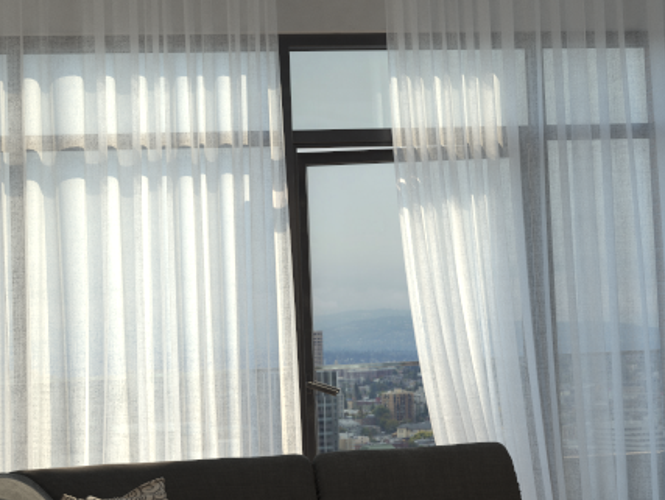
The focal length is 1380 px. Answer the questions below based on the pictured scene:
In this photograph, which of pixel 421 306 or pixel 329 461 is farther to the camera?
pixel 421 306

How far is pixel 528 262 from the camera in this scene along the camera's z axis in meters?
6.19

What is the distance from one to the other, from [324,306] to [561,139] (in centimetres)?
135

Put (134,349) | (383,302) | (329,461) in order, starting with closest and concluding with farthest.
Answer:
(329,461), (134,349), (383,302)

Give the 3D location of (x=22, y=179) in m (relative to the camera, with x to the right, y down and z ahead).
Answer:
(-1.30, -0.30, 5.89)

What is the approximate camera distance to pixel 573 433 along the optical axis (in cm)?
614

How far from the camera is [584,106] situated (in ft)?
20.2

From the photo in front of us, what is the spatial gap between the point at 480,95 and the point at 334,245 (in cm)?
99

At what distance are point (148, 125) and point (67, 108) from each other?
1.25ft

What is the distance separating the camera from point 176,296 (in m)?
5.94

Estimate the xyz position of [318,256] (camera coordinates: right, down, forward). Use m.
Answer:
(-0.06, 0.03, 6.48)

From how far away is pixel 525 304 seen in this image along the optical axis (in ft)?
19.9

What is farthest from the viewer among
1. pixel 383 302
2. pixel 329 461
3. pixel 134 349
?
pixel 383 302

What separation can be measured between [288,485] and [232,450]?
5.72 ft

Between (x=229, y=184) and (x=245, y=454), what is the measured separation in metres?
1.18

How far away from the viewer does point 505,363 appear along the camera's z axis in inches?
239

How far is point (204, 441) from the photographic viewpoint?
19.3ft

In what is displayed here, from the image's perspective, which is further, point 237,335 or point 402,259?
point 402,259

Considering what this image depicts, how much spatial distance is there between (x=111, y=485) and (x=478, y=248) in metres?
2.34

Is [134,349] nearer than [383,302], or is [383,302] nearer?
[134,349]

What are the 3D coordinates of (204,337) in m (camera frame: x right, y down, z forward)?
(-0.54, 0.37, 5.90)

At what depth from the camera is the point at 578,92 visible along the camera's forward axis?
6.16m

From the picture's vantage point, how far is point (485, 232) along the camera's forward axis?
19.8 feet
